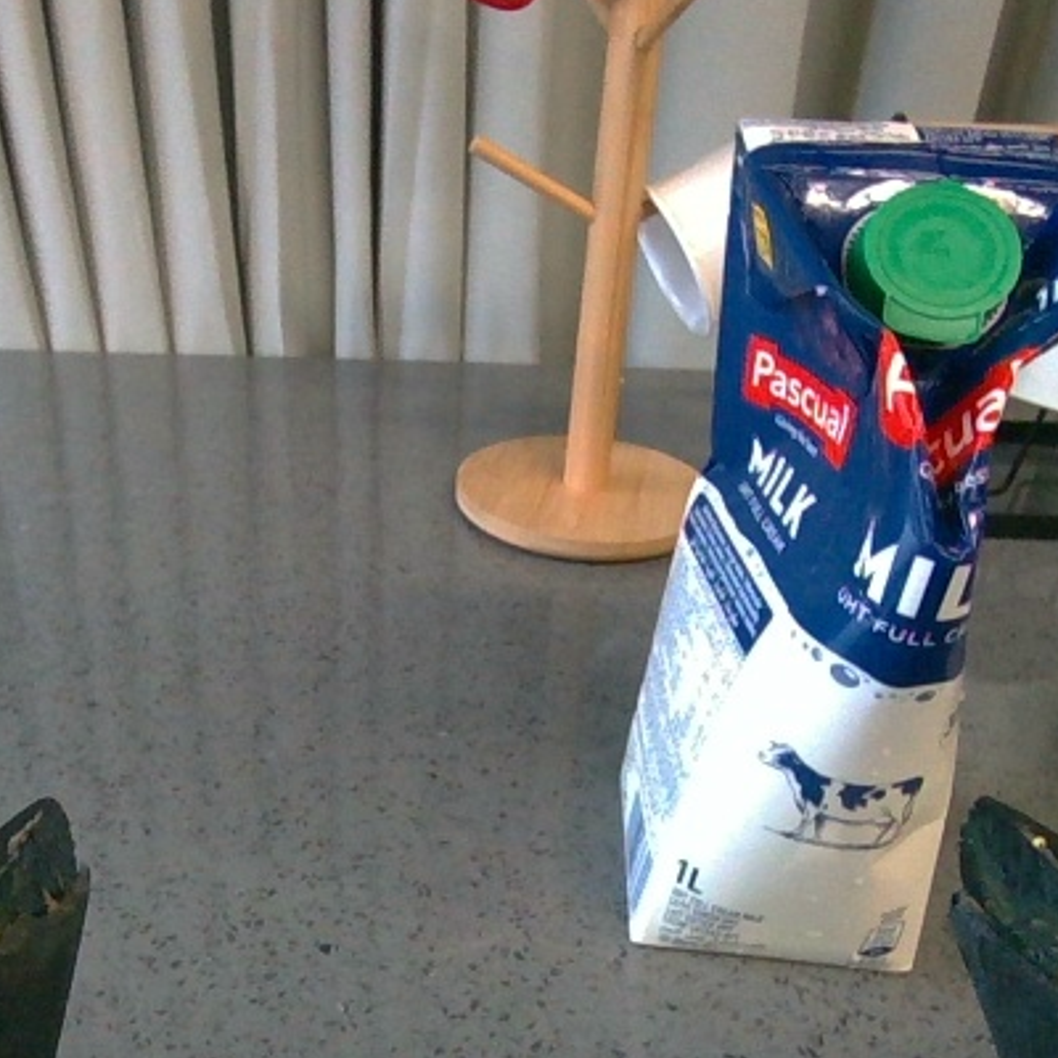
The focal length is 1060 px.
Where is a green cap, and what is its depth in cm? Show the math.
Location: (937, 252)
Edge pixels: (886, 325), (983, 196)
Apparent span = sqrt((983 - 886)^2 + (325 - 196)^2) = 161 px
Physical span: about 3.1 cm
Distance from the camera = focal length * physical span / apparent span = 1060 * 3.1 / 161 = 20.4 cm
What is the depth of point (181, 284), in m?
0.707
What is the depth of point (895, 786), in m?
0.225
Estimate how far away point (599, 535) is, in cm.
47.6
